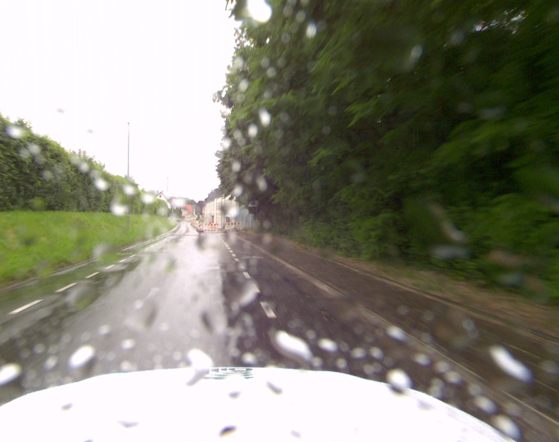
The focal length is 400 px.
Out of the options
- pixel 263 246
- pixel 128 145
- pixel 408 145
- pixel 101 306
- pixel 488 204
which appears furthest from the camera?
pixel 128 145

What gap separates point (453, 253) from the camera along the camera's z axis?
8.66m

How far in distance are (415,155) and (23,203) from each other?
16.1 metres

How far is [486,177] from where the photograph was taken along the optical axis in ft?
25.8

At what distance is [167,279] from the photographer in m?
9.88

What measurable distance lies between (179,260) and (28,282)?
531 centimetres

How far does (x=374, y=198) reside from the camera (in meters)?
12.1

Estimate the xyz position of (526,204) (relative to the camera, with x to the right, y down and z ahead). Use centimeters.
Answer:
(343, -24, 644)

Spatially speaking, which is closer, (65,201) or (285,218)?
(65,201)

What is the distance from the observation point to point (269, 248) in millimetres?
18776

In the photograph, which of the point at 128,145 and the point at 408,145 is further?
the point at 128,145

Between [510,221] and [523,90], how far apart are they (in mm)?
1965

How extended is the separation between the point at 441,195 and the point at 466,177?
2.27 ft

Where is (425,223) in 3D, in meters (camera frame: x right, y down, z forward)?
(3.14, 0.05, 9.67)

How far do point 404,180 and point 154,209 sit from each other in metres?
72.0

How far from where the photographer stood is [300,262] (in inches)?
497

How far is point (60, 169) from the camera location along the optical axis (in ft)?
67.0

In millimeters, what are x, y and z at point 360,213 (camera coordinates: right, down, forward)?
(2120, -208, 11797)

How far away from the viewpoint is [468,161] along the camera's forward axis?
7692 millimetres

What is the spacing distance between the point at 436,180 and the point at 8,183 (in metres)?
15.8

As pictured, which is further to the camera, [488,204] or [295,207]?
[295,207]

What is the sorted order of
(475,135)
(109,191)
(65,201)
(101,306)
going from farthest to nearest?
(109,191) → (65,201) → (101,306) → (475,135)

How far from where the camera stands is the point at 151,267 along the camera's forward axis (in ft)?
39.5
